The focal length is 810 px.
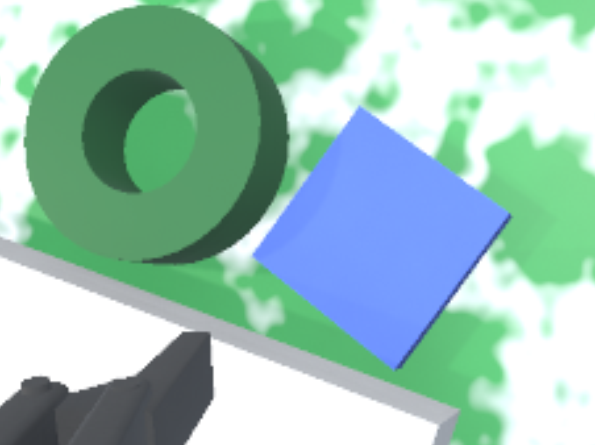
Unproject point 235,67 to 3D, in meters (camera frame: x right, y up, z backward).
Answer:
(-0.015, 0.038, -0.205)

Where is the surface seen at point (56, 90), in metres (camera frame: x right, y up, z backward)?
(-0.061, 0.034, -0.223)

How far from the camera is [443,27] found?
0.207 metres

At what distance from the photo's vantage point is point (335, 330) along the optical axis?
0.208 meters

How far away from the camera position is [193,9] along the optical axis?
234 mm

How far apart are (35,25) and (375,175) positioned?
0.116m

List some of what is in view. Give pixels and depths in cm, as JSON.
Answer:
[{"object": "tile", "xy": [380, 238], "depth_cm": 19.9}]

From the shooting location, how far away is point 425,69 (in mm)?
207

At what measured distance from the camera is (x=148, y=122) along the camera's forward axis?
9.23 inches

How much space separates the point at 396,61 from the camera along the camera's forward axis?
211 mm

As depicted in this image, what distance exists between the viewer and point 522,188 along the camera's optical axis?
195mm

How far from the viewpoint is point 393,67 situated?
0.211m
